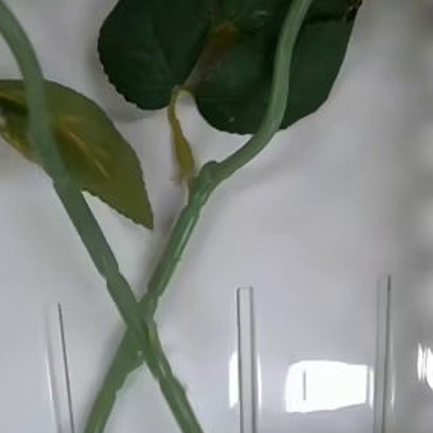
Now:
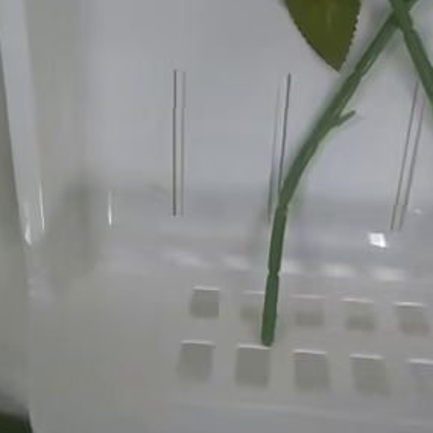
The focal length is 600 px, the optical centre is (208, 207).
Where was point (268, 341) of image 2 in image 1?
out of view
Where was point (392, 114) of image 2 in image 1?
[213, 335]
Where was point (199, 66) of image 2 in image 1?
out of view
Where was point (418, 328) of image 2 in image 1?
out of view
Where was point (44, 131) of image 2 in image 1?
out of view
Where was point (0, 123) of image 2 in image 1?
out of view
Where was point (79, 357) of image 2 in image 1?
out of view
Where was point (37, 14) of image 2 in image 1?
out of view
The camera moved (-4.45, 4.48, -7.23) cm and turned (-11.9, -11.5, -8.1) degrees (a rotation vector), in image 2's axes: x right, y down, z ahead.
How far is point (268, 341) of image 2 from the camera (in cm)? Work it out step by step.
Match in image 1: out of view, so can't triangulate
Estimated depth ≈ 27.0 cm
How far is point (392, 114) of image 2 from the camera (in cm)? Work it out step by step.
Match in image 1: (213, 335)
Lens distortion: small
Without the rotation = (213, 335) rotated by (11.9, 11.5, 8.1) degrees = (324, 218)
Parallax in y = 218 − 114 = 104 px
Pixels from centre = 218 − 207 = 11 px
Depth = (focal length × move down − pixels from centre × move ahead) ÷ parallax = (600 × 4.48 − 11 × (-7.23)) ÷ 104 = (2688 − (-79.53)) ÷ 104 = 2767.53 ÷ 104 = 26.6 cm
